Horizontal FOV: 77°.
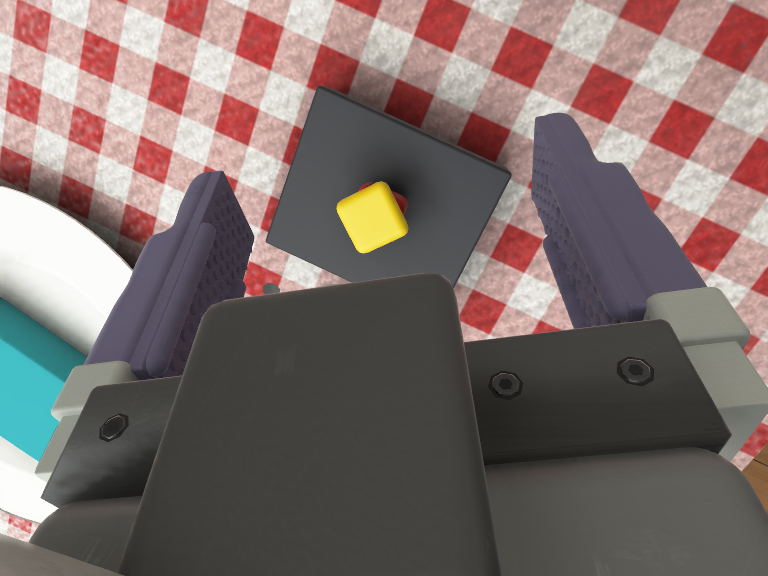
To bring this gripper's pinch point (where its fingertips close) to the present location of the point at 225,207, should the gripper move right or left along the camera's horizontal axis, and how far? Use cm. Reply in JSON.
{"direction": "left", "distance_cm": 4.8}

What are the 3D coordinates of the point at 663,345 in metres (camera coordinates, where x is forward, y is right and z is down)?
(0.069, 0.040, 0.008)

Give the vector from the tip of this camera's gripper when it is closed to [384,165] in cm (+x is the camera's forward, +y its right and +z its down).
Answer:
(12.1, 0.1, -3.6)

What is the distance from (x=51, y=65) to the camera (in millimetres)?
323

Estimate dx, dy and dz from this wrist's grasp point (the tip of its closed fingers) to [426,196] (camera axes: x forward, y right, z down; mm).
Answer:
(123, 25, -19)

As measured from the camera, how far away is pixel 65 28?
0.313 m

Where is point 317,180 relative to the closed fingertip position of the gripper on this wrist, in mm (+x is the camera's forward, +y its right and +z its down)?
(130, -39, -30)

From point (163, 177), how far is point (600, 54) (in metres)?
0.288

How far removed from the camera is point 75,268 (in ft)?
1.147

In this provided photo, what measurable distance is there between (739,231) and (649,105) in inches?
3.67

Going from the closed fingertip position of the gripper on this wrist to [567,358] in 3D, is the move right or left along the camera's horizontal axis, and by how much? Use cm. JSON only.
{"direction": "right", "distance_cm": 2.8}

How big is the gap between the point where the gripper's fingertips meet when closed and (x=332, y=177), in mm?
135

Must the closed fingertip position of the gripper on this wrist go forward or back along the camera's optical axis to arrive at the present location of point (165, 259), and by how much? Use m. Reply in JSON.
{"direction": "back", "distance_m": 0.034}

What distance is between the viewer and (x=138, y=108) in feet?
1.058

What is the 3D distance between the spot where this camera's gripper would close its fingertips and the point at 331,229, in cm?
14.2

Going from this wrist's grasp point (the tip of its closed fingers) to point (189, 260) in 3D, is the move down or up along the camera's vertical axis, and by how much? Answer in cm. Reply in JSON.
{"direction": "down", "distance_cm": 2.7}

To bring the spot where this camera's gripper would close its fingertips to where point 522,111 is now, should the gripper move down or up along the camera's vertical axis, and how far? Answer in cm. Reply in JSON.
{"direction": "up", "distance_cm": 7.0}

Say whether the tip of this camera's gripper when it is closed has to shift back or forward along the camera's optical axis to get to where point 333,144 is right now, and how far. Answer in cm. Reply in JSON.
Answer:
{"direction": "forward", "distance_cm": 12.2}

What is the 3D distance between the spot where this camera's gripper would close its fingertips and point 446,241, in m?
0.135
